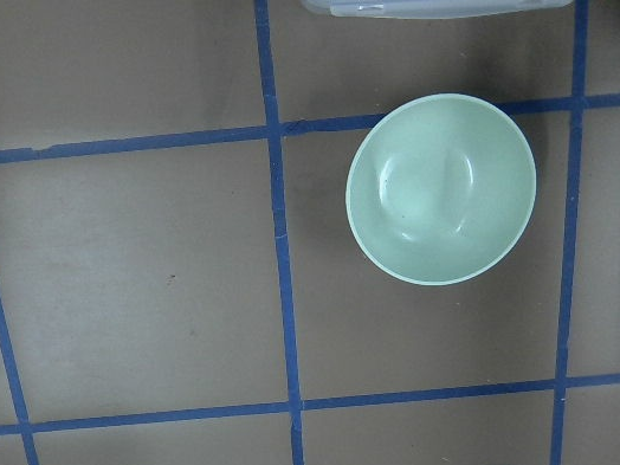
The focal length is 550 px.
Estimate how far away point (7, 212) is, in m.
0.444
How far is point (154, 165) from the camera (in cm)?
43.5
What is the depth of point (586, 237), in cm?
45.4
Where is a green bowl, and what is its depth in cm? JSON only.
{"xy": [441, 182], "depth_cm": 43.6}
